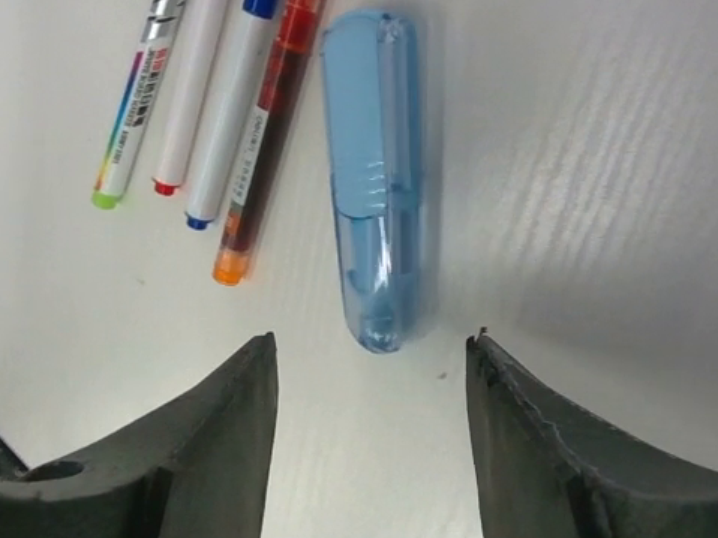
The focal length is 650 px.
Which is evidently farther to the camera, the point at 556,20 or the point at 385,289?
the point at 385,289

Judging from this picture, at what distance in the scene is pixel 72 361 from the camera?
0.294 m

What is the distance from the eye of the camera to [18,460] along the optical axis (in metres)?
0.354

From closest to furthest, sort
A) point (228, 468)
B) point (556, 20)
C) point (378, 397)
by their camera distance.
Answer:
point (228, 468), point (556, 20), point (378, 397)

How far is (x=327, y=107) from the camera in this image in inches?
6.25

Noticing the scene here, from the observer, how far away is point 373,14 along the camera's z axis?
151mm

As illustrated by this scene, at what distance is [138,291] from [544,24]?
0.587 feet

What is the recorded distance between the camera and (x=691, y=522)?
0.044 metres

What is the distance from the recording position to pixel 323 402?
0.199 metres

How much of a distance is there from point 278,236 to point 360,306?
4.7 centimetres

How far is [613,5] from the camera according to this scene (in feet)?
0.424

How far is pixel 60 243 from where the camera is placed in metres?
0.282

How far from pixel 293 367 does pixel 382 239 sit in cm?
6.6

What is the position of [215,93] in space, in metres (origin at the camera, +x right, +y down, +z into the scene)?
(-0.045, -0.055, 0.204)

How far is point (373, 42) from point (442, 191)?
0.039 m

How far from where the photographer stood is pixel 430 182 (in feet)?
0.532

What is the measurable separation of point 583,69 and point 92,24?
188 millimetres

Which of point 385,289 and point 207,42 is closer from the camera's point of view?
point 385,289

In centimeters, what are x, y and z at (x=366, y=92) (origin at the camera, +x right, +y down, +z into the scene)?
(0.2, -4.2, 15.3)

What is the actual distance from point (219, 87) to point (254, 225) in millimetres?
44

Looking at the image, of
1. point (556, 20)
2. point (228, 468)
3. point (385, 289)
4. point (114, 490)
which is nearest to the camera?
point (114, 490)

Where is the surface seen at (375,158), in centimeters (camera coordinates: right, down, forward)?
(0.4, -2.6, 15.4)

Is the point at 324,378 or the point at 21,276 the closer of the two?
the point at 324,378
